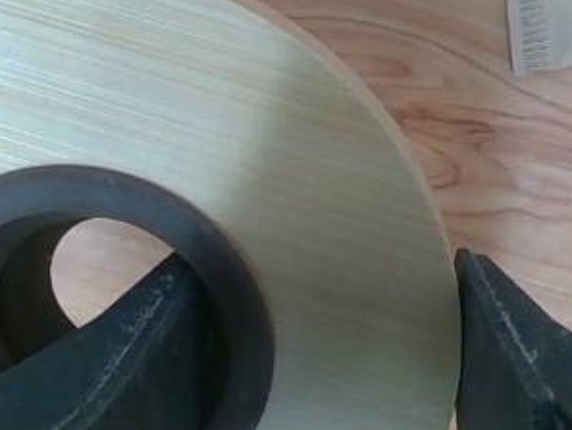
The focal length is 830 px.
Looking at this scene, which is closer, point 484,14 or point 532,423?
point 532,423

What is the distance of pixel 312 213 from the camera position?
0.12 meters

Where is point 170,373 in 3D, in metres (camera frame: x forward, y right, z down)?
(0.114, -0.015, 0.021)

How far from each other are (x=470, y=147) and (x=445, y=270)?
8.7cm

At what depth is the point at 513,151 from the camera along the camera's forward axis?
0.20m

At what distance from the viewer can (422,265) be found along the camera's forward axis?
0.12 m

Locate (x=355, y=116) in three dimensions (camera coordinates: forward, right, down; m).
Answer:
(0.117, 0.010, -0.014)

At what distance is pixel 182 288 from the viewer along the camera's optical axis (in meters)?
0.12

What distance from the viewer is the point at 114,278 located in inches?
8.91

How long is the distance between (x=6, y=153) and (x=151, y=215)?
0.02 m

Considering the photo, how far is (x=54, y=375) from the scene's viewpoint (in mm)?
92

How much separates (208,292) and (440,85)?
0.09 m

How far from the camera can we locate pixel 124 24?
0.12 m

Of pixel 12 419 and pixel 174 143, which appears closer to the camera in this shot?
pixel 12 419

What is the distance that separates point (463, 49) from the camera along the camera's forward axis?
19.8cm

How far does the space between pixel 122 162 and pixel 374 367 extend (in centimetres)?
5.0

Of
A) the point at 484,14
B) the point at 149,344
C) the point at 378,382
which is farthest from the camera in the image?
the point at 484,14

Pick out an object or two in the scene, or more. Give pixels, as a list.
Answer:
- wooden ring (0, 97)
